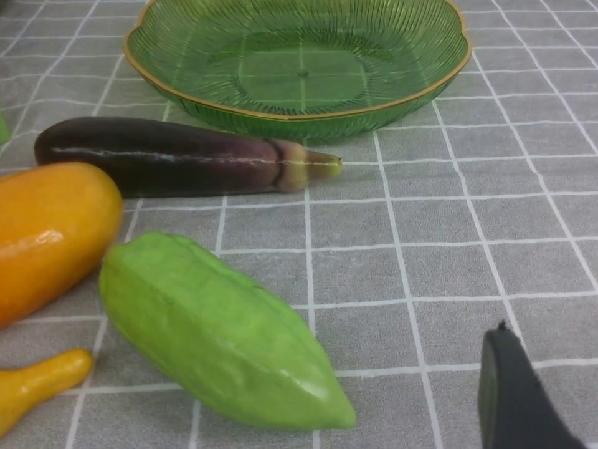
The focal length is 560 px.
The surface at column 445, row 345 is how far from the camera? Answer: Roughly 25.1 centimetres from the viewpoint.
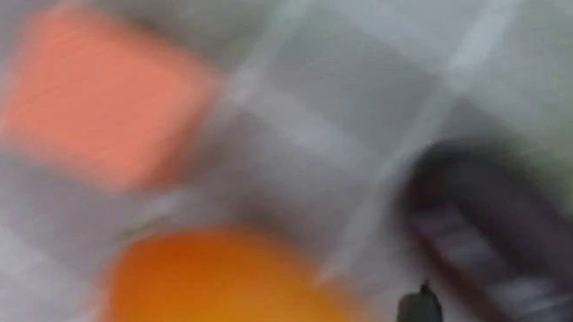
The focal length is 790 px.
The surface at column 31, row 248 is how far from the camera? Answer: Roughly 22.9 centimetres from the viewpoint.
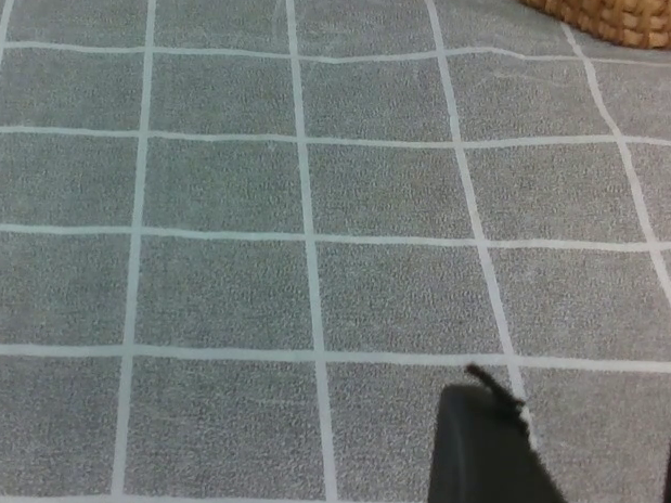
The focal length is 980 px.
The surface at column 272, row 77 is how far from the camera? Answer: Roughly 31.3 centimetres from the viewpoint.
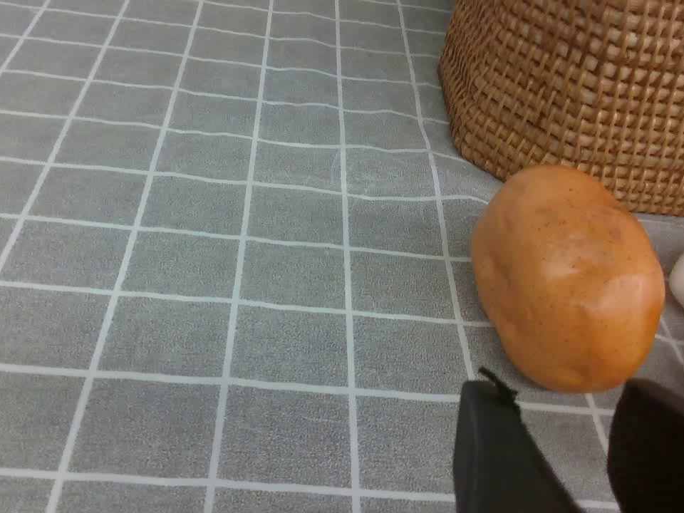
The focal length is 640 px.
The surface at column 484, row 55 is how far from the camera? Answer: Roughly 34.8 centimetres from the viewpoint.
